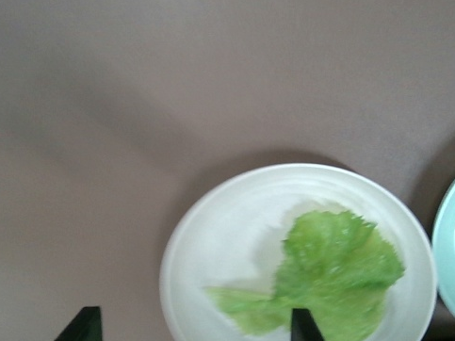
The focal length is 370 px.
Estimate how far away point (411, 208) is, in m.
0.312
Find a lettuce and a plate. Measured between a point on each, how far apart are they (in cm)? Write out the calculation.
Lettuce: at (329, 269), depth ≈ 31.6 cm
Plate: at (216, 276), depth ≈ 33.5 cm
Gap across the image ≈ 9.9 cm
Depth gap = 33.5 − 31.6 = 1.9 cm
Straight-line distance = √(gap across the image² + depth gap²) = √(9.9² + 1.9²) = 10.1 cm
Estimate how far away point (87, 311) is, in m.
0.145
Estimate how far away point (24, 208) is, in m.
0.345
